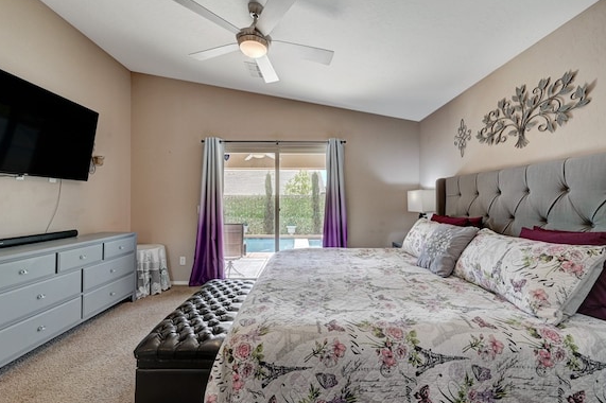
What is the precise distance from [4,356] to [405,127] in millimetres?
4494

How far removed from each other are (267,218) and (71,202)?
2.24m

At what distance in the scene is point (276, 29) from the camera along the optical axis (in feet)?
7.00

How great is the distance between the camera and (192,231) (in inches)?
146

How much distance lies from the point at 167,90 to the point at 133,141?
0.87 m

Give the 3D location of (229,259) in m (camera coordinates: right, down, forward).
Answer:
(-1.04, 0.82, 3.68)

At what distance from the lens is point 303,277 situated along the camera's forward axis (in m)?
1.73

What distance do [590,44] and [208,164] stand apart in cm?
362

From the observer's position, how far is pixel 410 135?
3.73 m

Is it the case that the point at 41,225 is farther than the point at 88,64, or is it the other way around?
the point at 88,64

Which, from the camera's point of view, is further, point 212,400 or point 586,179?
point 586,179

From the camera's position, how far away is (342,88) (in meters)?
3.02

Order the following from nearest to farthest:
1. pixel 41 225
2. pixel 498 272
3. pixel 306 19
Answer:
pixel 498 272 < pixel 306 19 < pixel 41 225

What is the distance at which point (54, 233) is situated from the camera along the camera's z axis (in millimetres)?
2390

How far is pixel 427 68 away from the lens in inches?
92.4

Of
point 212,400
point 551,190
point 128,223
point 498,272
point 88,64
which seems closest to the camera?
point 212,400

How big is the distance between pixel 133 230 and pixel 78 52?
7.23ft

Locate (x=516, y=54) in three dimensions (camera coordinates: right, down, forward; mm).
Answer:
(1635, -1127, 2032)

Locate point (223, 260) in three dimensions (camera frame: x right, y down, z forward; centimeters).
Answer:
(-111, 82, 361)

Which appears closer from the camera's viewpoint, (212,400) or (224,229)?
(212,400)

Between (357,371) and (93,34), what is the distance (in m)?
3.93

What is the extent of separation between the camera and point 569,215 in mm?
1533

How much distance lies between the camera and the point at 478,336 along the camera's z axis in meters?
1.00
